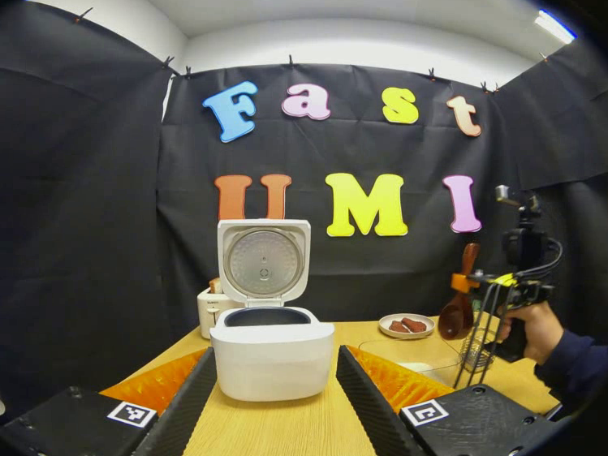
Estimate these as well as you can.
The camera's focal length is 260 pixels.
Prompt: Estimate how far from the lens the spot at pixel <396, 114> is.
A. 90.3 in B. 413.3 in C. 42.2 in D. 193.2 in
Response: C

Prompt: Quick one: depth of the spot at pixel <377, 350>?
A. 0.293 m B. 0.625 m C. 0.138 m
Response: B

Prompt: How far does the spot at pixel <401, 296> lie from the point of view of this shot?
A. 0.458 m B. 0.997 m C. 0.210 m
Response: B

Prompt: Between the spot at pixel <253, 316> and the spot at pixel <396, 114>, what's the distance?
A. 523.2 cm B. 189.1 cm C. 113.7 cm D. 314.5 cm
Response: C

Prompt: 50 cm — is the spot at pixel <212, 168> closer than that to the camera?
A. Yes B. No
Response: B

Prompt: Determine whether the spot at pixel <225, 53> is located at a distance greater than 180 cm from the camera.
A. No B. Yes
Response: A

